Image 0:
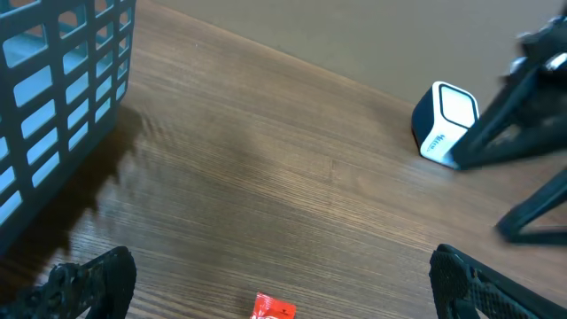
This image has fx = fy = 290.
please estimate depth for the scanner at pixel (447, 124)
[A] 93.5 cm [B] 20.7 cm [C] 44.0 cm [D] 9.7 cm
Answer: [C] 44.0 cm
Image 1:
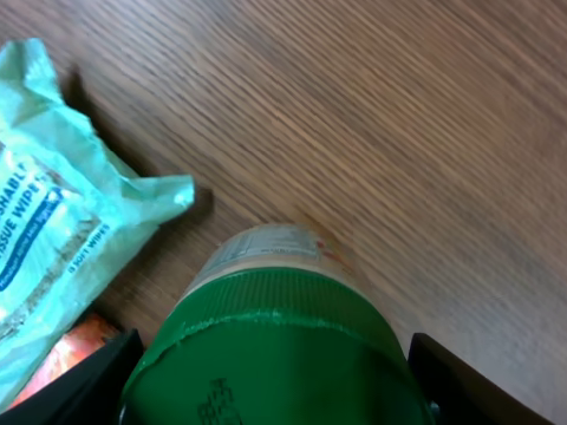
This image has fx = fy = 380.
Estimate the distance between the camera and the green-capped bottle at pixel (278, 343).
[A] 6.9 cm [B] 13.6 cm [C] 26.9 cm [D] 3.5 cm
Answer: [A] 6.9 cm
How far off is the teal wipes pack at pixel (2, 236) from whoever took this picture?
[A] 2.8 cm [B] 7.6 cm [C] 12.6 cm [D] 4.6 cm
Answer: [C] 12.6 cm
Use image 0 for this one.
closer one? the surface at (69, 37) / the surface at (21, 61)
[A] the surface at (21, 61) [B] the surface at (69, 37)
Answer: [A] the surface at (21, 61)
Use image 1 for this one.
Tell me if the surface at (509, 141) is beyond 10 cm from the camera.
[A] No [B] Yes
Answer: [B] Yes
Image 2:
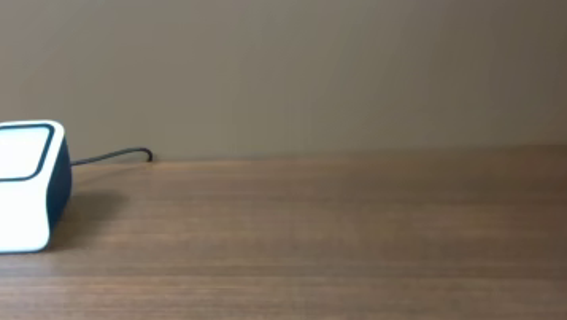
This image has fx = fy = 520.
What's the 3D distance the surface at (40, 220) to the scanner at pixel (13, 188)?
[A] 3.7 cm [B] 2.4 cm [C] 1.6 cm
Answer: [A] 3.7 cm
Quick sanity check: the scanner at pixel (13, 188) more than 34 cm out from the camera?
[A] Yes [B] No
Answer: [A] Yes
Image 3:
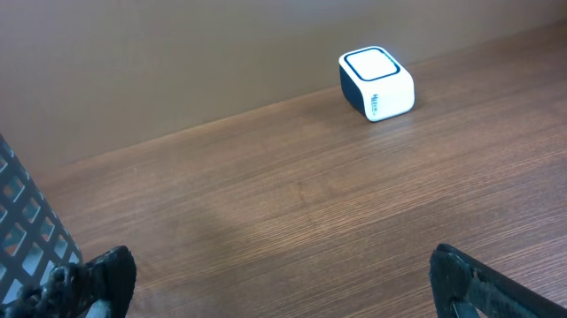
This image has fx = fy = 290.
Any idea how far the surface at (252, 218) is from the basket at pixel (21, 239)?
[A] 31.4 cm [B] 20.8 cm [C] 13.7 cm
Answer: [B] 20.8 cm
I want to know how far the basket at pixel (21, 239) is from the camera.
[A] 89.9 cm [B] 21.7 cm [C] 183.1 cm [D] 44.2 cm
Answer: [B] 21.7 cm
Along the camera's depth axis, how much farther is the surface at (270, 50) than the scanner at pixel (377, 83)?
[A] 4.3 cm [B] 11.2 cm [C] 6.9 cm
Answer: [B] 11.2 cm
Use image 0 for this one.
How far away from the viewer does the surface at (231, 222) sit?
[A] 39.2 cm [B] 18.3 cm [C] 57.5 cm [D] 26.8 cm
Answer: [D] 26.8 cm
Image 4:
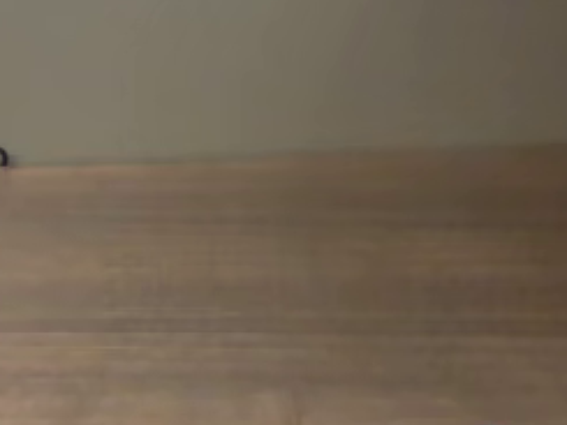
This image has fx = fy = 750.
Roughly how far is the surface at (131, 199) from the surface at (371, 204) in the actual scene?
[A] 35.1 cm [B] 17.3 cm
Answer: [B] 17.3 cm
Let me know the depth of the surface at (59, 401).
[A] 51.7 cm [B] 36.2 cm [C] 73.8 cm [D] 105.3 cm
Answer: [B] 36.2 cm
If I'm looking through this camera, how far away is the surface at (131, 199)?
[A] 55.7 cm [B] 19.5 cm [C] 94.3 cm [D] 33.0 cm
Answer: [A] 55.7 cm
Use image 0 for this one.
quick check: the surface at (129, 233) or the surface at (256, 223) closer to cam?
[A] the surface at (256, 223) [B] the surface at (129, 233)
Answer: [B] the surface at (129, 233)
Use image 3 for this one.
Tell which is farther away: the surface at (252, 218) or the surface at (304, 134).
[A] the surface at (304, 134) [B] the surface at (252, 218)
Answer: [A] the surface at (304, 134)
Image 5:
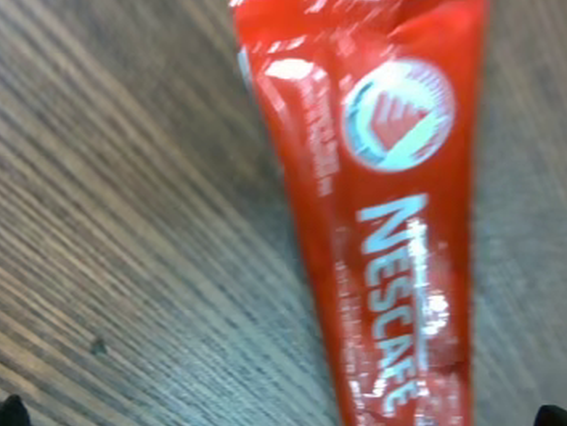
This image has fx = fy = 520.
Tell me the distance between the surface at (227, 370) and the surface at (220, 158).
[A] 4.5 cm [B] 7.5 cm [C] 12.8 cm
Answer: [A] 4.5 cm
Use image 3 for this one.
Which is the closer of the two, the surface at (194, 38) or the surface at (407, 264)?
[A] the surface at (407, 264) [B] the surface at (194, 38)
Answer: [A] the surface at (407, 264)
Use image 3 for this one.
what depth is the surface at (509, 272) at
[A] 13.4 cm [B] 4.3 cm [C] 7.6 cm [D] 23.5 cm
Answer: [D] 23.5 cm
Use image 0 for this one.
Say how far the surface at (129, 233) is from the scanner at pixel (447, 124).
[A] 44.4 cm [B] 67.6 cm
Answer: [A] 44.4 cm
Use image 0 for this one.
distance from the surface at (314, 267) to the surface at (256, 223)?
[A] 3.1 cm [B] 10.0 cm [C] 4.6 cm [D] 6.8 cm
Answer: [D] 6.8 cm
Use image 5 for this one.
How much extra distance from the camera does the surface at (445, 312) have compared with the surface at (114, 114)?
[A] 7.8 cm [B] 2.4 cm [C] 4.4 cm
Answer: [B] 2.4 cm
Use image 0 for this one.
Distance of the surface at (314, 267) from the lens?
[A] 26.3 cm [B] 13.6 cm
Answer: [A] 26.3 cm
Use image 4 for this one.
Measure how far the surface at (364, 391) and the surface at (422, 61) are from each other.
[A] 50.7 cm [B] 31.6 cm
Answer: [B] 31.6 cm
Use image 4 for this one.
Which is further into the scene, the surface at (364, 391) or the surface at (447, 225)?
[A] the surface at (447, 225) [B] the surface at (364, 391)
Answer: [A] the surface at (447, 225)
